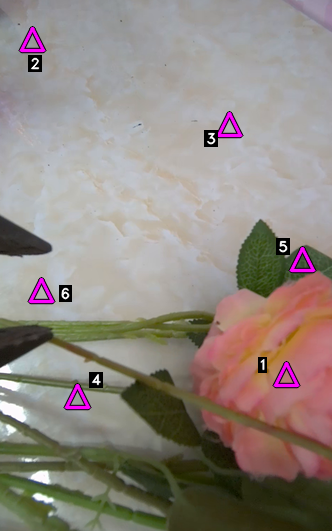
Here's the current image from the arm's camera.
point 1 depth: 6.8cm
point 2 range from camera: 30.6cm
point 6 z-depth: 17.0cm
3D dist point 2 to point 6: 31.4cm
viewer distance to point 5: 12.7cm
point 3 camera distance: 22.1cm
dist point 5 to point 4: 14.6cm
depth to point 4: 13.8cm
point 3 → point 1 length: 21.9cm
